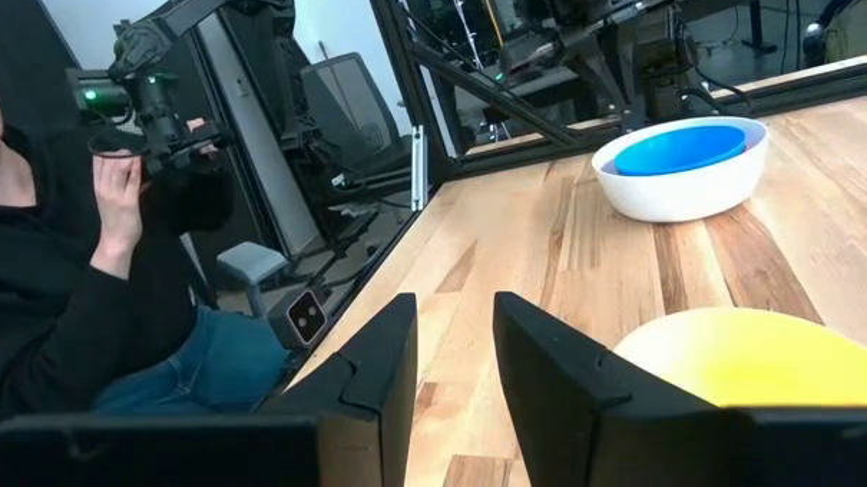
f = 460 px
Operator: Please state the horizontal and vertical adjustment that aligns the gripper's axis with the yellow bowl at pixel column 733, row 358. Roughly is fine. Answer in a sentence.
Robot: Before approaching the yellow bowl at pixel column 733, row 358, the arm must first move 17 centimetres to the right and 10 centimetres down.
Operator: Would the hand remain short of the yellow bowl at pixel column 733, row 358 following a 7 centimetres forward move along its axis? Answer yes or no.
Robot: yes
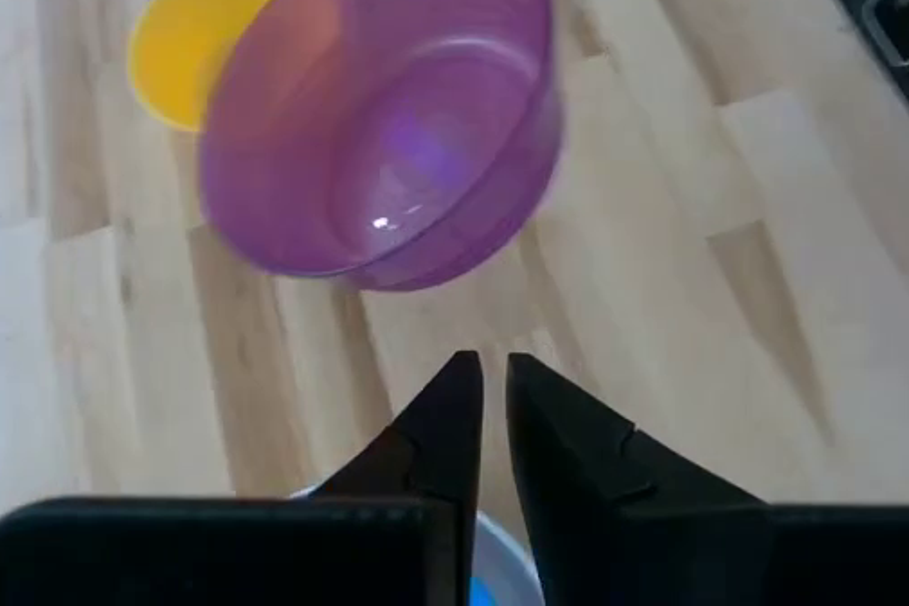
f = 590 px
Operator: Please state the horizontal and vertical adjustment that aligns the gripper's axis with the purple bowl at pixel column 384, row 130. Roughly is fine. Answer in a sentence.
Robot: Before approaching the purple bowl at pixel column 384, row 130, the arm must first move 3 centimetres to the left and 4 centimetres up.
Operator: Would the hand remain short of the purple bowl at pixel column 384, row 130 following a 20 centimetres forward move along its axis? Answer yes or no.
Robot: no
